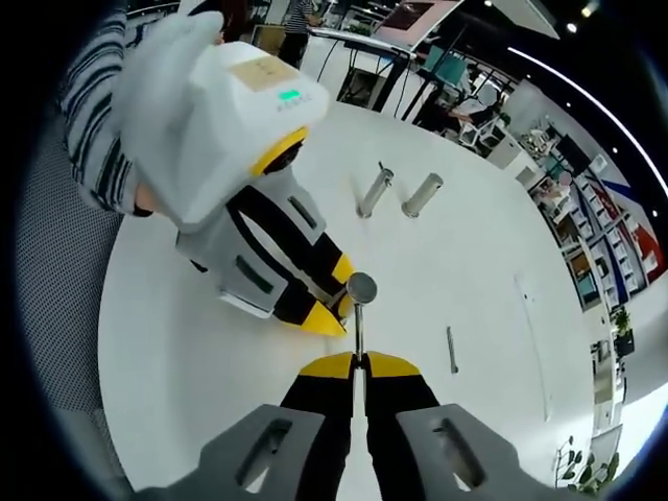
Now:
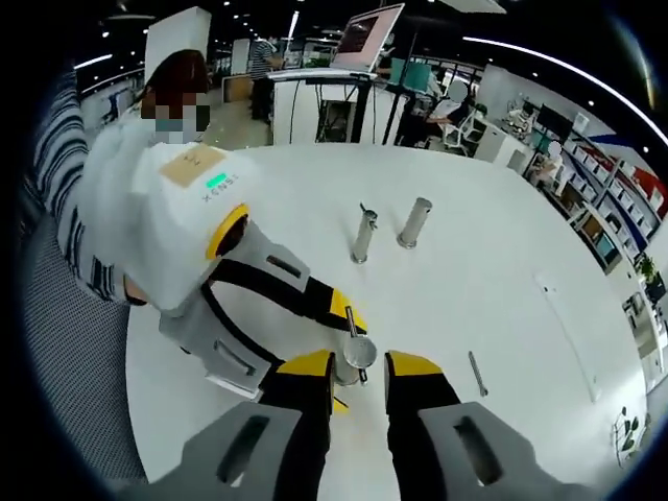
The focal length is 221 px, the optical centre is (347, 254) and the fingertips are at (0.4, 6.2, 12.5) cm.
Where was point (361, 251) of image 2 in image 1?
[368, 206]
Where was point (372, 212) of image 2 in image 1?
[389, 171]
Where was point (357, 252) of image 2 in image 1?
[364, 206]
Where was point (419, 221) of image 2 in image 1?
[427, 194]
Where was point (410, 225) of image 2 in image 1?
[418, 196]
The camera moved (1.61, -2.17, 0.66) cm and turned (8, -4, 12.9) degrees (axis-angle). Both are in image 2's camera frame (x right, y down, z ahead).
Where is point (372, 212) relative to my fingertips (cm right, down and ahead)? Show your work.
In image 1: (389, 171)
Lens distortion: too large to triangulate
Estimated depth ≈ 20.7 cm
Right of the camera ≈ 2.4 cm
Down from the camera ≈ -4.1 cm
From the fingertips = (right, down, depth) - fingertips = (2.4, -4.1, 20.7) - (0.4, 6.2, 12.5) = (2.0, -10.3, 8.2) cm
If I closed now, would that point be between the fingertips? no
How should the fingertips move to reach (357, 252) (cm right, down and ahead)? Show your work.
In image 1: (364, 206)
Lens distortion: small
With the camera's turn undone = (364, 206) rotated by (-8, 4, -12.9) degrees = (371, 233)
Parallax in y = 233 - 252 = -19 px
Pixels from centre = 233 - 254 = -21 px
Depth = (focal length × move down - pixels from centre × move ahead) / parallax = (221 × (-2.17) - (-21) × 0.66) / (-19) = (-479.57 - (-13.86)) / (-19) = -465.71 / (-19) = 24.5 cm
Right of the camera = (x - centre x) × depth / focal length = (357 - 347) × 24.5 / 221 = 1.1 cm
Down from the camera = (y - centre y) × depth / focal length = (252 - 254) × 24.5 / 221 = -0.2 cm
From the fingertips = (right, down, depth) - fingertips = (1.1, -0.2, 24.5) - (0.4, 6.2, 12.5) = (0.7, -6.4, 12.0) cm
If I closed now, would that point be between the fingertips? no
